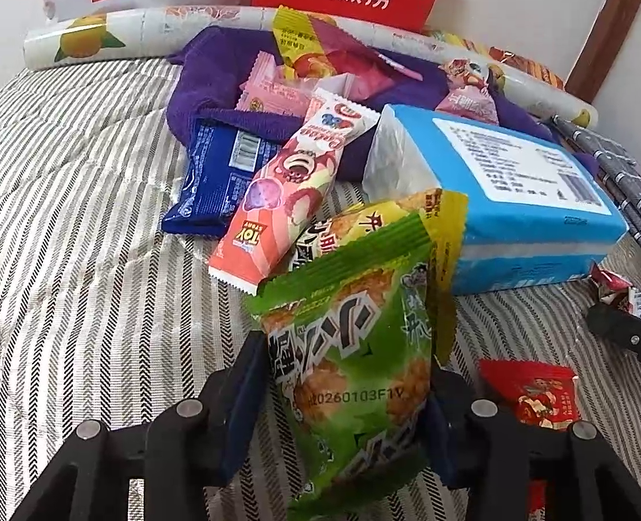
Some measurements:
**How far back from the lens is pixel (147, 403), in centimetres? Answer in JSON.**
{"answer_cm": 10.6}

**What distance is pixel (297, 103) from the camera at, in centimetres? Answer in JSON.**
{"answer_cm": 18.4}

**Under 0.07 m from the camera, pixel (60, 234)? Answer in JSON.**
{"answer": false}

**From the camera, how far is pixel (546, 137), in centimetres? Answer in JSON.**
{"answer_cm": 29.5}

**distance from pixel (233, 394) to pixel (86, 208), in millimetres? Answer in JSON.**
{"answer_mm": 140}

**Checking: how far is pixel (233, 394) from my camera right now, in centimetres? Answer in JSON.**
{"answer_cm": 8.5}

